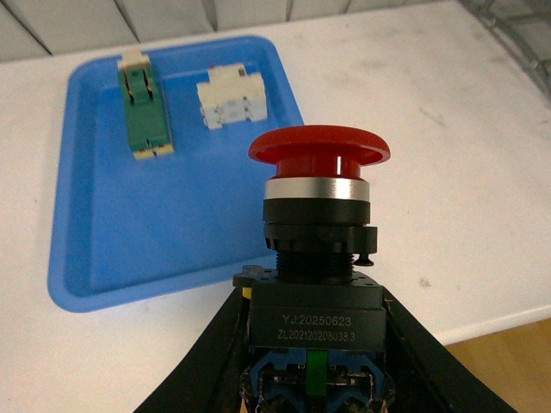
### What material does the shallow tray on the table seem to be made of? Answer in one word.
Plastic

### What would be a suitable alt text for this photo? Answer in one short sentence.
A robot gripper holds a push button over a white table with a tray holding two small parts.

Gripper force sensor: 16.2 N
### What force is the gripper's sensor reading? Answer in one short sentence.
The gripper's force sensor reads 16.2 N.

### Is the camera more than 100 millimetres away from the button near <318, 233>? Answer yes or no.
No

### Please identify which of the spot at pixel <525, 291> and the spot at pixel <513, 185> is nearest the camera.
The spot at pixel <525, 291>

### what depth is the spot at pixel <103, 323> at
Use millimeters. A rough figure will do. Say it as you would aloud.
Three hundred three millimetres

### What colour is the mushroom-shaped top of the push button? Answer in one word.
Red

